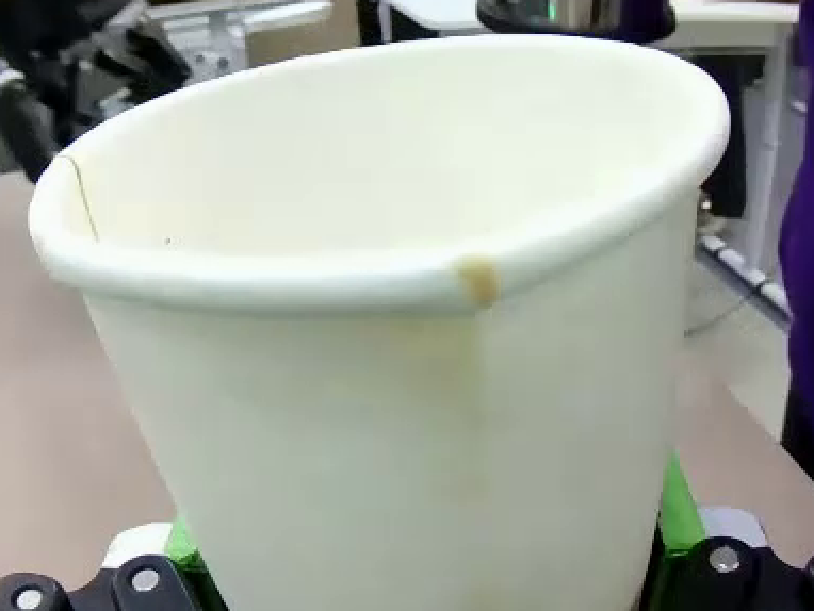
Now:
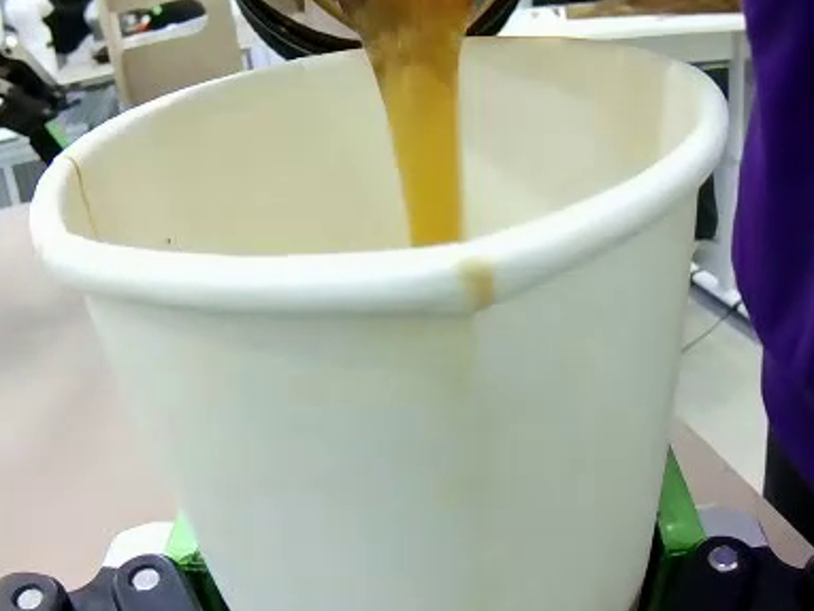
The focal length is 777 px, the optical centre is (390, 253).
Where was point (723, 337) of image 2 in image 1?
[746, 316]
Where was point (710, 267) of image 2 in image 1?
[737, 245]
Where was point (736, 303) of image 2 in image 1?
[760, 283]
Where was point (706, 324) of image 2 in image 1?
[730, 302]
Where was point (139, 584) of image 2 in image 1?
on the gripper
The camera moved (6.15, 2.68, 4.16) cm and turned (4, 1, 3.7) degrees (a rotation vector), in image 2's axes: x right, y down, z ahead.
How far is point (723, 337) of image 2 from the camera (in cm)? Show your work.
In image 1: (746, 316)
Lens distortion: too large to triangulate
Estimated depth ≈ 203.4 cm
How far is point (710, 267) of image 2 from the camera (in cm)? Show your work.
In image 1: (737, 245)
Lens distortion: too large to triangulate
Estimated depth ≈ 238.4 cm
